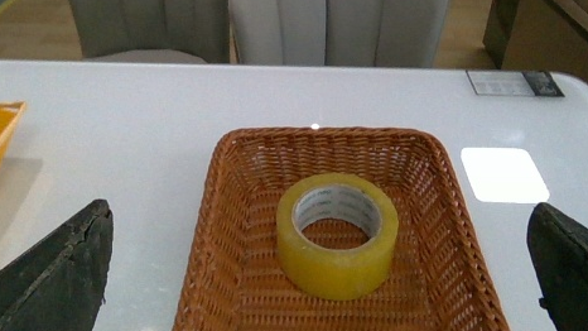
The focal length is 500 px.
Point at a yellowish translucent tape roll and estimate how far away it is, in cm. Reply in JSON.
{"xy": [324, 273], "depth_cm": 42.7}
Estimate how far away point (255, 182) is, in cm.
56.5
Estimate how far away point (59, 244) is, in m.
0.083
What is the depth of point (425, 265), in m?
0.470
